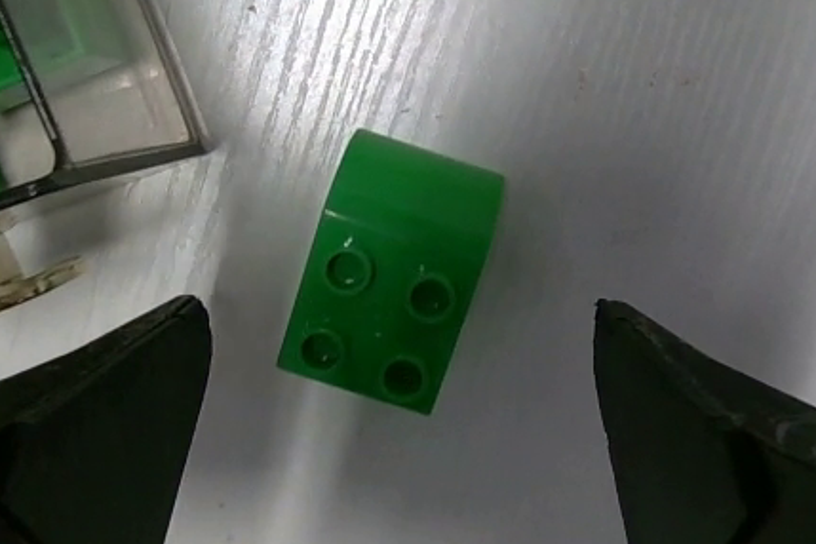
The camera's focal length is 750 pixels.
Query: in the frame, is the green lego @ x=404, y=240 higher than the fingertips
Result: Yes.
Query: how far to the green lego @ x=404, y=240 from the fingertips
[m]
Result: 0.019 meters.
